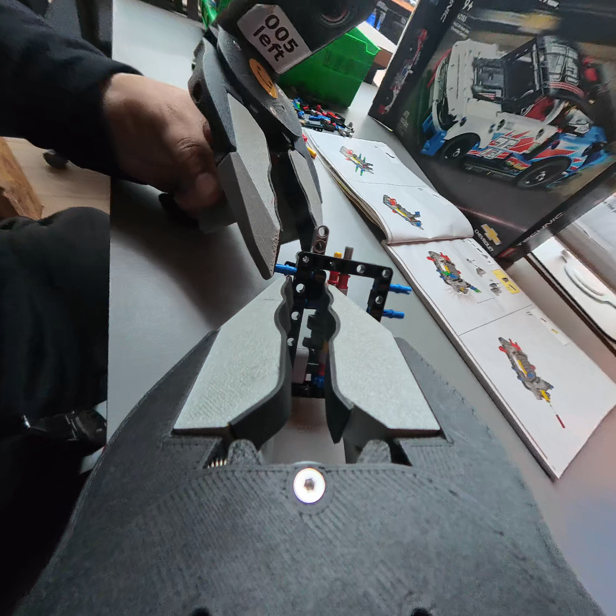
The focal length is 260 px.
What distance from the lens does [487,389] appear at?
0.243 meters

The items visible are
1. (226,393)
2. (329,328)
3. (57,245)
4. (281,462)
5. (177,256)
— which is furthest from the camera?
(57,245)

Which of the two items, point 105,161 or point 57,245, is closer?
point 105,161

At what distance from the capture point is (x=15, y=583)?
0.527 feet

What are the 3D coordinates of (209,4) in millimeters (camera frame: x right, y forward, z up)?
(-165, 434, 508)

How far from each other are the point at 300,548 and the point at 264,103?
0.208m

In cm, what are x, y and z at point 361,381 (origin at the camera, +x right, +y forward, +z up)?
(1.6, 7.6, -2.2)

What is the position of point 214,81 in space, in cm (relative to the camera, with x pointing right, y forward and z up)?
(-4.8, 13.3, 11.6)

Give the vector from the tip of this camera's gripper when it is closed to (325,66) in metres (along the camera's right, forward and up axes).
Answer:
(0.032, 0.325, 0.432)

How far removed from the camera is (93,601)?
0.122 ft

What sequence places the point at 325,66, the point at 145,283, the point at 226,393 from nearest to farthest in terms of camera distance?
the point at 226,393 < the point at 145,283 < the point at 325,66

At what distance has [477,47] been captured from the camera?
40.5 cm

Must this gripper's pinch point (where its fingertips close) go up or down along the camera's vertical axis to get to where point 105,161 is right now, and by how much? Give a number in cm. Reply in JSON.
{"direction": "up", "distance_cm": 9.9}

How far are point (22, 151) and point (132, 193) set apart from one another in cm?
144.4

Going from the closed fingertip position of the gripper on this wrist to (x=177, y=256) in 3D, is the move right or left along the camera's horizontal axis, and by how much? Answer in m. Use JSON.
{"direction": "left", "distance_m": 0.107}

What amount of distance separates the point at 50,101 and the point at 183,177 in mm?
103

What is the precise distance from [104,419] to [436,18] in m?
0.738

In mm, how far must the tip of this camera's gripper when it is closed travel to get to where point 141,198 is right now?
188

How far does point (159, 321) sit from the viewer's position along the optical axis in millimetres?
178

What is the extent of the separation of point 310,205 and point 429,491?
0.161m

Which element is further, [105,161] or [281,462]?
[105,161]

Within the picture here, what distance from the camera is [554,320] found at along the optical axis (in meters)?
0.359

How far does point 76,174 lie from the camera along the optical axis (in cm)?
111.4

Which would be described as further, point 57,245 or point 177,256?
point 57,245

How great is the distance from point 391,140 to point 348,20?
1.500ft

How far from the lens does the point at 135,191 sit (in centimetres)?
23.3

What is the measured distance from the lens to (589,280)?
46.5 centimetres
